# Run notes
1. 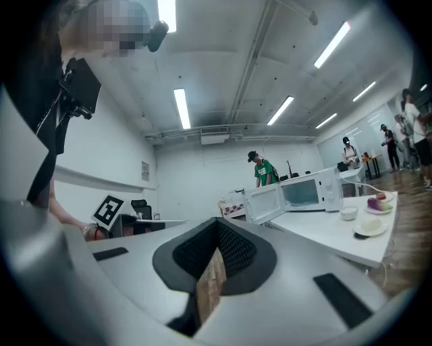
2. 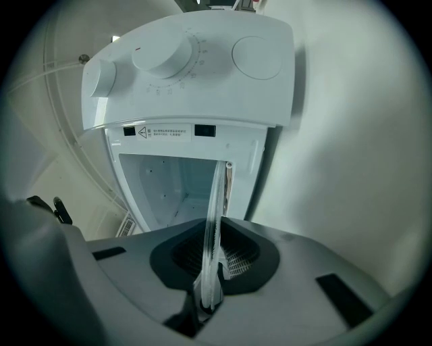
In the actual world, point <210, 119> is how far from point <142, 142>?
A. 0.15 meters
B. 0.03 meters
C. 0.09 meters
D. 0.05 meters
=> C
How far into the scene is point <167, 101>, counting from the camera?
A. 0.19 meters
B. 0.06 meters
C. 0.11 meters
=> B
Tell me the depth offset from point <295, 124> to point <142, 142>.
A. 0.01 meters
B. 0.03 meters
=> B
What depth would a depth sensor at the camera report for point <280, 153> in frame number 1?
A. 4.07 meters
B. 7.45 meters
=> A
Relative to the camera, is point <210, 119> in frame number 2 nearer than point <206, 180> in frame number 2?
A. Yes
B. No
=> A
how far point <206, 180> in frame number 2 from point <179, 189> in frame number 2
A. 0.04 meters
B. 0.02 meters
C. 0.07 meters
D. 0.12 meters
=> D
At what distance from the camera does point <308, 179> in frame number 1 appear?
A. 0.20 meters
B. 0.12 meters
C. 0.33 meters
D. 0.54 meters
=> D
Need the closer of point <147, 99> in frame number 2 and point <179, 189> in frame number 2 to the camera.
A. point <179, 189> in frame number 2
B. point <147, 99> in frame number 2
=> B
